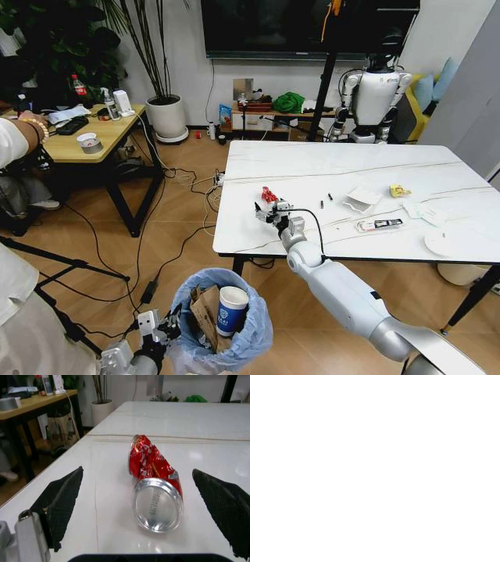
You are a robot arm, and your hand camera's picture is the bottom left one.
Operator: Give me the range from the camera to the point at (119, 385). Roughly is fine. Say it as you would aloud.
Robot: Two hundred twenty-three centimetres.
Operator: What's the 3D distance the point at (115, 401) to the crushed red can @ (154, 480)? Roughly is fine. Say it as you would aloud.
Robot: Two hundred forty-five centimetres.
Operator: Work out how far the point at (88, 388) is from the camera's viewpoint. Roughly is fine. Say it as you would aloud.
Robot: Two hundred forty-six centimetres.
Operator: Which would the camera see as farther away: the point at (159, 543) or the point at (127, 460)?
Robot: The point at (127, 460).
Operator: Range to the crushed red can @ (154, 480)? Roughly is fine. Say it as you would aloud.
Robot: Thirteen centimetres.
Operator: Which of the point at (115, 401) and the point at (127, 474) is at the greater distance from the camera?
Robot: The point at (115, 401).
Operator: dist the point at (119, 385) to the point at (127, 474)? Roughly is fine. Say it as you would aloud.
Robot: Two hundred thirty centimetres.
